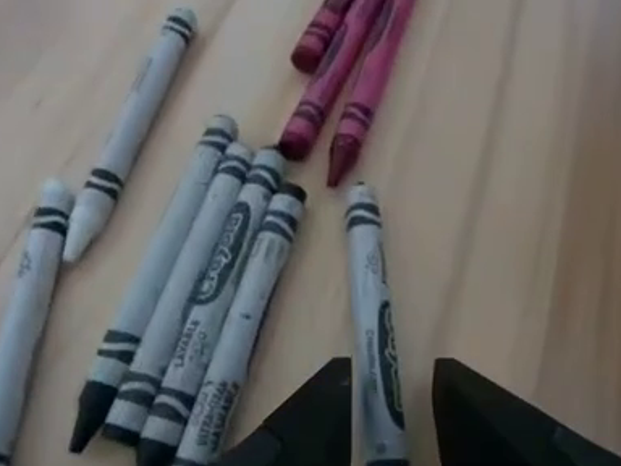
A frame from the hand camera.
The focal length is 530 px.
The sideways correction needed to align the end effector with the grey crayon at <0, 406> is 3.4 in to the left.
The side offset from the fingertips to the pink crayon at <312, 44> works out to 0.9 in to the left.
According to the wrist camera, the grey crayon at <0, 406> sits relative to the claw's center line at 0.2 in down.
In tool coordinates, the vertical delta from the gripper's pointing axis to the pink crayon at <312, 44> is 2.8 in up.
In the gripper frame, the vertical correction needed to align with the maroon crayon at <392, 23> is 3.1 in up.
